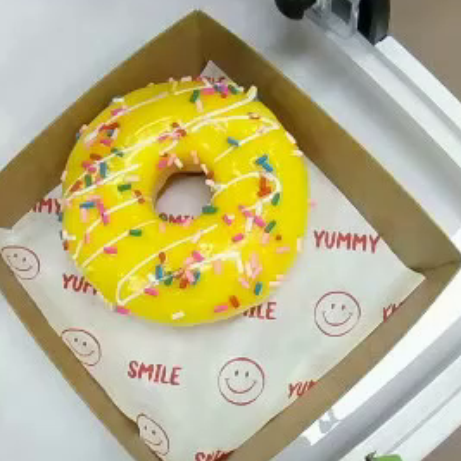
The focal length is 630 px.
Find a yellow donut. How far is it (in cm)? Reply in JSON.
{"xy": [197, 271], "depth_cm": 21.1}
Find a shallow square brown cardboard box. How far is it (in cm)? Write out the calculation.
Position in the image: (197, 40)
Endpoints: (70, 106), (336, 398)
Size in pixels = √((336 − 70)² + (398 − 106)²) = 395 px
True size ≈ 14.7 cm
Distance = focal length × true size ÷ size in pixels = 630 × 14.7 ÷ 395 = 23.4 cm
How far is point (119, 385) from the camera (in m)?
0.243
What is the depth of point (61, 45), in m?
0.275
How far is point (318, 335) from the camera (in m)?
0.233
